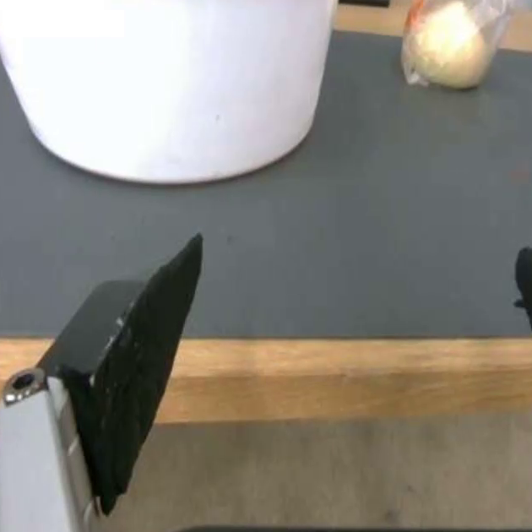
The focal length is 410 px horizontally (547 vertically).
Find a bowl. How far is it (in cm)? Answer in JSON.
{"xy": [167, 66], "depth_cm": 18.4}
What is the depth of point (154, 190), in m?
0.220
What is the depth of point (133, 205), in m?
0.209
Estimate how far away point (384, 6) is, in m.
0.598
